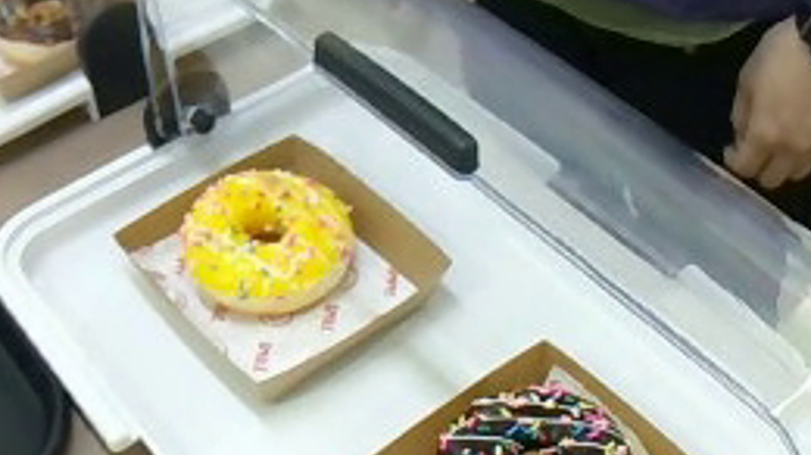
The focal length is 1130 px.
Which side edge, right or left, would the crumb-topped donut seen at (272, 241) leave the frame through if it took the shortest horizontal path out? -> Left
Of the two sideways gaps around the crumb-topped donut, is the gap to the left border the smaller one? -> Yes
